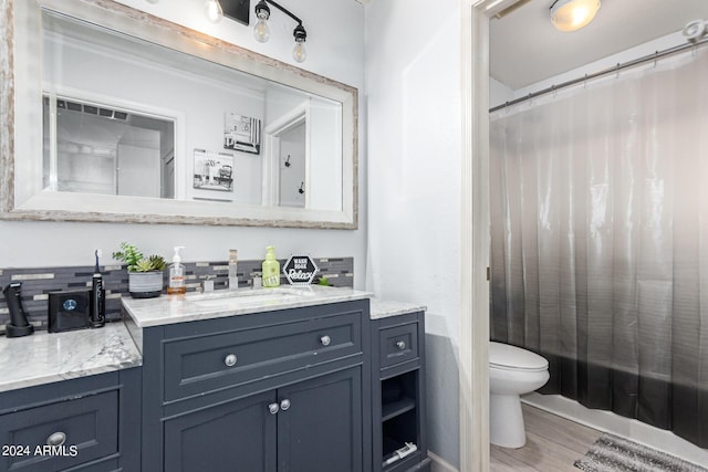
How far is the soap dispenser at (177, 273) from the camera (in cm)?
129.7
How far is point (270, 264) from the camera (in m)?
1.549
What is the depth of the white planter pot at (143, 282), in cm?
120.4
